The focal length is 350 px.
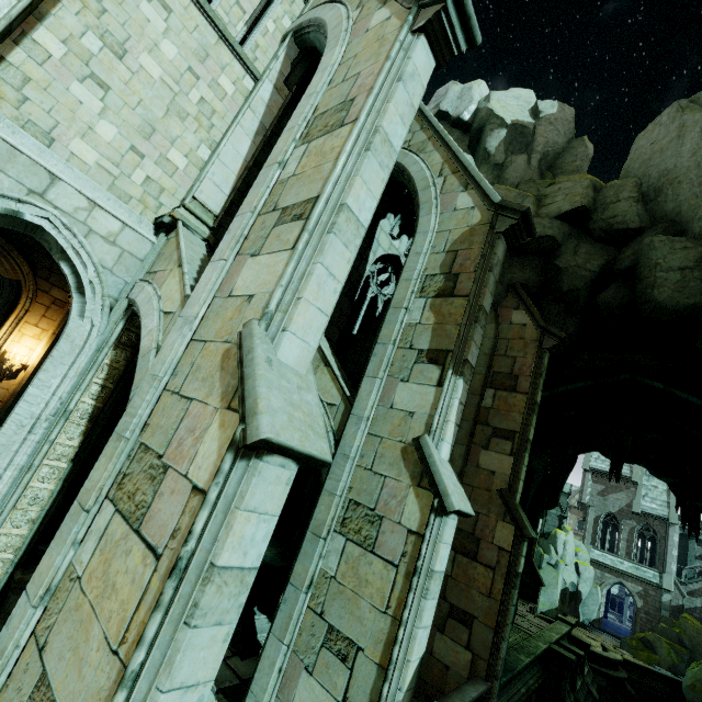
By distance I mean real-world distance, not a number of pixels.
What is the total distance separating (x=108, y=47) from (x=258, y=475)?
9001 millimetres

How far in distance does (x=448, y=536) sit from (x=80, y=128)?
33.0 feet

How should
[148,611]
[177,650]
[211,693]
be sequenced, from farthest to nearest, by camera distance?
[211,693] > [148,611] > [177,650]

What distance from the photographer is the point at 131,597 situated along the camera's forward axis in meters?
2.93

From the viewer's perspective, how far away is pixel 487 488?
11.0m

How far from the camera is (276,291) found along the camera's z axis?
12.1 feet

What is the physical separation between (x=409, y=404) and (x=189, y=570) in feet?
16.8

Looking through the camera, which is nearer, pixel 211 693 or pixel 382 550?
pixel 382 550

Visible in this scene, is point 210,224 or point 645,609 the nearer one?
point 210,224

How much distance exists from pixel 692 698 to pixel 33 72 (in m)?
42.6

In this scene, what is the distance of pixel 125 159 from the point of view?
23.9 ft

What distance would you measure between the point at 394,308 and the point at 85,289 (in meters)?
6.36

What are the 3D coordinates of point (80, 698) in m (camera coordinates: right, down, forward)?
(-2.10, 2.70, 2.73)

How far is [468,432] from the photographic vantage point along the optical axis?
39.4ft

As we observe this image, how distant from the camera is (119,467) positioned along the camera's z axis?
13.1 ft

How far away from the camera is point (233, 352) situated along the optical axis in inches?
148

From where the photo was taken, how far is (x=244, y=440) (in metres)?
2.92

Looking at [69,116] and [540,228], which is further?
[540,228]

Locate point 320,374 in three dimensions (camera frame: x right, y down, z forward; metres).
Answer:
(-0.78, 0.61, 9.12)

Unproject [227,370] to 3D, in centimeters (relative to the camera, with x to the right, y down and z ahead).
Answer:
(-129, 20, 366)

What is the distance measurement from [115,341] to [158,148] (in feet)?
14.3

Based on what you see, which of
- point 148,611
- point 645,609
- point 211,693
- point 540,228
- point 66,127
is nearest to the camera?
point 148,611

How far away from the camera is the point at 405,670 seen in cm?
527
